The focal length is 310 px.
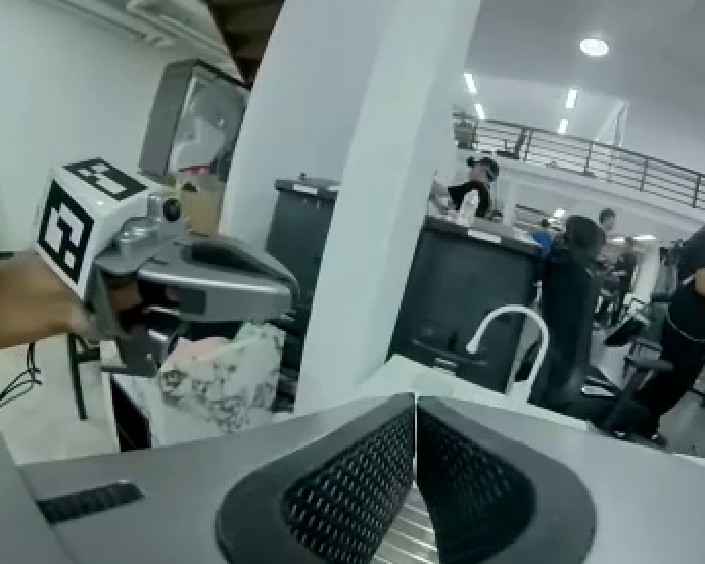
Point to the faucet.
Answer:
[540,342]

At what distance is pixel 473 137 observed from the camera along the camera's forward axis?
5.17m

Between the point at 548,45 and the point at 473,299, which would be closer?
the point at 473,299

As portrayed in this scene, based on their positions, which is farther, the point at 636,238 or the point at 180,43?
the point at 636,238

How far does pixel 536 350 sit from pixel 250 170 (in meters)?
1.60

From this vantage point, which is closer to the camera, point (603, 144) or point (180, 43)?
point (180, 43)

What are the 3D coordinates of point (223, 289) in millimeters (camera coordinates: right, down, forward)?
(-84, 6, 201)

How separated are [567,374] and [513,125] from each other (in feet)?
18.22

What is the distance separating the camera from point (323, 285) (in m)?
0.96

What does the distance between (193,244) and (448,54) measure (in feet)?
2.99

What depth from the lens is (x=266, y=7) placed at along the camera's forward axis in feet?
6.02

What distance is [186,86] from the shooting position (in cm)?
176.4

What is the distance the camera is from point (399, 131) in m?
0.79

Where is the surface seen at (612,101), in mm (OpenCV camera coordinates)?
(4963, -3498, 4012)

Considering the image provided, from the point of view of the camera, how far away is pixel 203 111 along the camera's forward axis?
1918 mm

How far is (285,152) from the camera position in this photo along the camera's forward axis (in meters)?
1.45

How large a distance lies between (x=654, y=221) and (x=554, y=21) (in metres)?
4.01

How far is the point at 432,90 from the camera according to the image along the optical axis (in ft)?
2.43
